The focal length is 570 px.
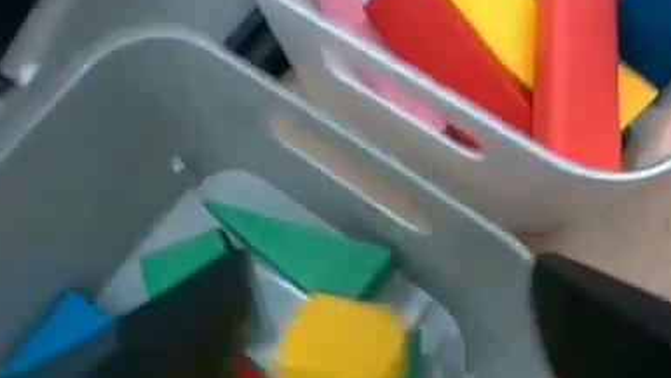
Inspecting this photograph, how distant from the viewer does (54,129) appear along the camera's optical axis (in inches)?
5.82

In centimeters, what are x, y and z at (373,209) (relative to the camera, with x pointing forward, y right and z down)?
(16.2, 1.1, 0.6)

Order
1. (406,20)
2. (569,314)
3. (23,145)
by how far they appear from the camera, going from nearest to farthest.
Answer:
(569,314)
(23,145)
(406,20)

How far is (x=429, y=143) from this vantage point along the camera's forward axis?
169 mm

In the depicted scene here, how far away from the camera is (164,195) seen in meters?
0.20

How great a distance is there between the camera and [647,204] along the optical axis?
0.21 m

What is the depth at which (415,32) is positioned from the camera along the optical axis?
19.2cm

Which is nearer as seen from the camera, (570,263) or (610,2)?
(570,263)

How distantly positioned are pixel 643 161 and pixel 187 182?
0.15 meters

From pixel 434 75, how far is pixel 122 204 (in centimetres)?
11.2

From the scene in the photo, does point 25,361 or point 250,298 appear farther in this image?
point 25,361

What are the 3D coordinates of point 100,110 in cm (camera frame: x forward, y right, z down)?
(15.6, -6.5, -2.2)

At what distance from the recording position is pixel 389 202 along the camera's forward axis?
0.15 metres

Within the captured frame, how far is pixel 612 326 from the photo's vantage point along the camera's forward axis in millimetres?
80

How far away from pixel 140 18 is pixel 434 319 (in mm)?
1218

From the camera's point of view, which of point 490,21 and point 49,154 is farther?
point 490,21

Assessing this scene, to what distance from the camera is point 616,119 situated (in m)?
0.16

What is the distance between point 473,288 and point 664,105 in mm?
92

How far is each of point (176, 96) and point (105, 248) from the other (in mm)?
62

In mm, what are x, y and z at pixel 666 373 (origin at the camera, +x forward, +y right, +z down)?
(70, 42, 23)

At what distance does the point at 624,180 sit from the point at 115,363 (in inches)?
4.38

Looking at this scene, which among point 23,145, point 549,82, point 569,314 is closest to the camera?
point 569,314

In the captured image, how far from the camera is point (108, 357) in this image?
2.51 inches
